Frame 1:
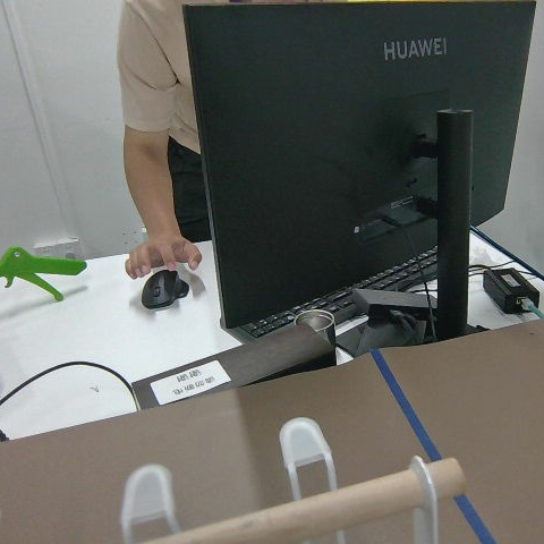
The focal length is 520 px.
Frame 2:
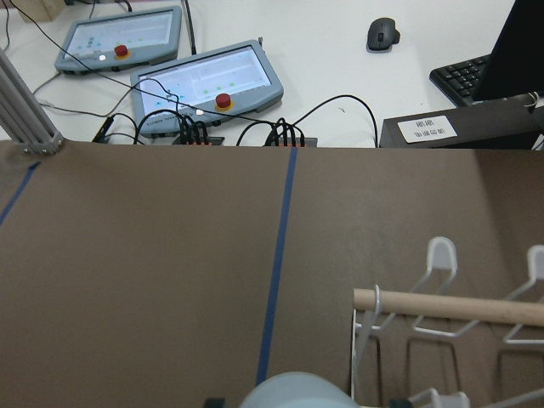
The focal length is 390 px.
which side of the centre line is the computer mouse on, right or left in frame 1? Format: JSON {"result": "left"}
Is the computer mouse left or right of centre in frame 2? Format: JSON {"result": "right"}
